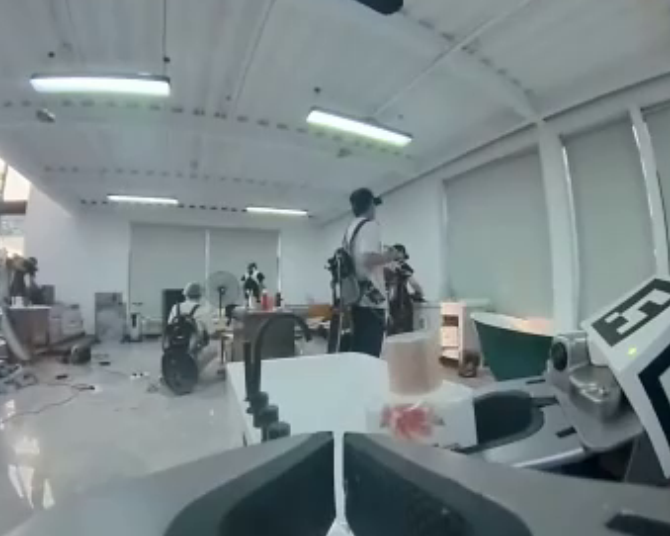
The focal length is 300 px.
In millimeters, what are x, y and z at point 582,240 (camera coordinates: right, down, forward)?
(2694, -334, 2712)

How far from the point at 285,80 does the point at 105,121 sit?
1.997 meters

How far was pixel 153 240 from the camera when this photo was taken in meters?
4.602

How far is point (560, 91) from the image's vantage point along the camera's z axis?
2.447 meters

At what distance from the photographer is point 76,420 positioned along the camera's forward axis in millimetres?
1654

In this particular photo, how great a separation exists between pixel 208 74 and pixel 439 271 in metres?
3.783

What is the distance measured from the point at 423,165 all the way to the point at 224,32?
3207 millimetres

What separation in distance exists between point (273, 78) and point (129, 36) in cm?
132.5

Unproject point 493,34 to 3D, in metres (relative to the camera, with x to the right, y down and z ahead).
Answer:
(1.276, -1.927, 1.933)

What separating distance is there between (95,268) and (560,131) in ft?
22.916

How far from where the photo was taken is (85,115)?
248.5 cm

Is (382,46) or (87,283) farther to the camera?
(87,283)

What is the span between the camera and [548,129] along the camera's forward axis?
2821 mm

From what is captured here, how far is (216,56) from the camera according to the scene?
2.215 m

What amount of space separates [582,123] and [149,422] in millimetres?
4869

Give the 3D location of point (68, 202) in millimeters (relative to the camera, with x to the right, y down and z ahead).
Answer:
(-4554, -1172, 4087)

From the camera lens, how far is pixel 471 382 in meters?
2.866

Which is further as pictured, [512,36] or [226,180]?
[226,180]

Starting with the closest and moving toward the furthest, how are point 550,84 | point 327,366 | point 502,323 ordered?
point 327,366 < point 550,84 < point 502,323

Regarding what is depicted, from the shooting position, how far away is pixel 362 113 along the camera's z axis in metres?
3.246

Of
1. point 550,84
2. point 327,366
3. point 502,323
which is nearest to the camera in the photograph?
point 327,366

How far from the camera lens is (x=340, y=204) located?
5.319 metres

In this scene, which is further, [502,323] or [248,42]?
[502,323]
